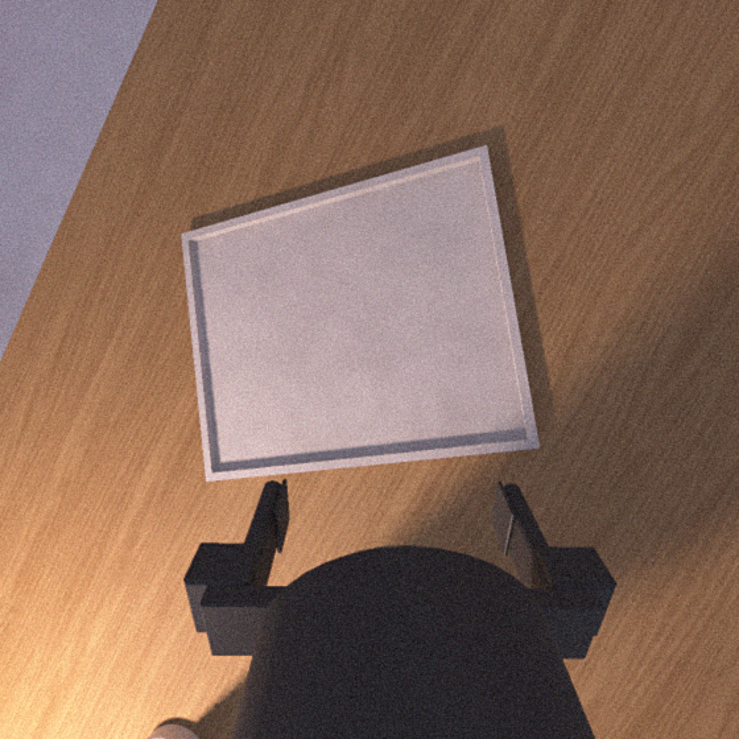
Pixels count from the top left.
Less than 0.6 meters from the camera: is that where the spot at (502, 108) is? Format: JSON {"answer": true}
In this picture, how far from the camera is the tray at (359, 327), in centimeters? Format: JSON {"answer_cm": 37.7}
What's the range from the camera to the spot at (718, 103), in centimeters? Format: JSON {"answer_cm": 31.2}
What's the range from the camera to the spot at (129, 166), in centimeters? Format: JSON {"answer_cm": 46.4}
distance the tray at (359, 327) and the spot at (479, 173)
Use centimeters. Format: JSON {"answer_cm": 17.2}
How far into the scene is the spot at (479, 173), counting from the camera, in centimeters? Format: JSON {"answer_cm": 35.5}
